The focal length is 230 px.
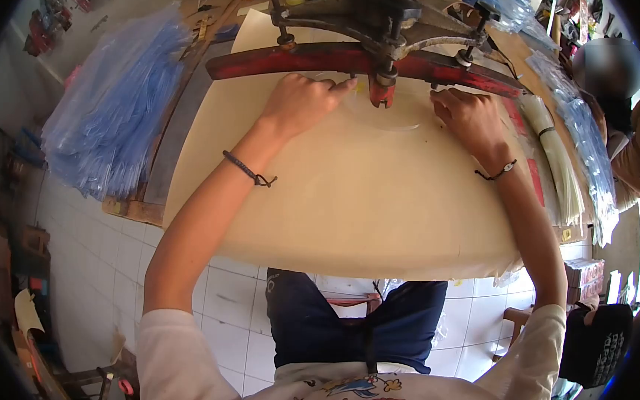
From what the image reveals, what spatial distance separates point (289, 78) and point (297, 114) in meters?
0.047

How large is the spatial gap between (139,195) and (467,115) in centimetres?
50.7

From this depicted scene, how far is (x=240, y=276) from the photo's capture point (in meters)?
1.079

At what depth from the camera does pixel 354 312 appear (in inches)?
41.92

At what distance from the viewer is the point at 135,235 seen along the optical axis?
642mm

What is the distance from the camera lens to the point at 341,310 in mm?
1035

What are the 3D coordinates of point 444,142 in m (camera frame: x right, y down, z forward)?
(0.181, -0.081, 0.290)

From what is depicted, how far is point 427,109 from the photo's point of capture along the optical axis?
0.307 meters

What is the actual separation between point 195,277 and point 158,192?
168 millimetres

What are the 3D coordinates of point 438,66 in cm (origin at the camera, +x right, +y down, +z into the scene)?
(15.7, -17.2, 23.2)

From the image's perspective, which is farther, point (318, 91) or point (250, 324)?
point (250, 324)

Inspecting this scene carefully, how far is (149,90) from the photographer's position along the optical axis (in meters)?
0.289

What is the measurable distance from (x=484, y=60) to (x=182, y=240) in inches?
26.04

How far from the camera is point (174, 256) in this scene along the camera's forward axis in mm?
209

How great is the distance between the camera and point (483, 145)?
23.9 centimetres

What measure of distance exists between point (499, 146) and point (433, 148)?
10.0 cm

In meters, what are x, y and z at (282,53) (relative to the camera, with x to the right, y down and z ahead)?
(-0.047, -0.187, 0.247)

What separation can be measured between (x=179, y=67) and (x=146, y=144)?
0.168 m

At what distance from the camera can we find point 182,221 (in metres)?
0.227
